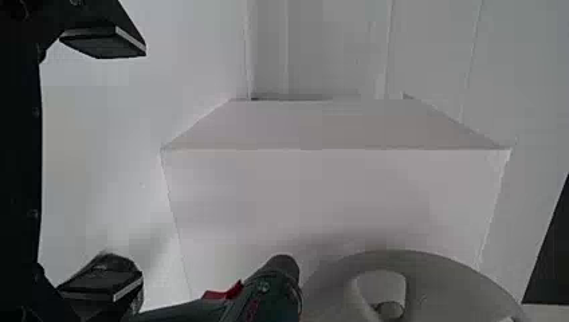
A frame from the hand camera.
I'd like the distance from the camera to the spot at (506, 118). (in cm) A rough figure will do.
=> It's about 86 cm away.
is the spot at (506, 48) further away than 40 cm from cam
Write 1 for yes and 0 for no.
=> 1
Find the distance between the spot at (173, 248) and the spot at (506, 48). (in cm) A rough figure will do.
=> Around 96 cm.
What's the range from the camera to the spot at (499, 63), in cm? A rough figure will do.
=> About 80 cm.
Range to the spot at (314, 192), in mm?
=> Depth: 355 mm.
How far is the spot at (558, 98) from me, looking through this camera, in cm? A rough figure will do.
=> Somewhere near 83 cm.
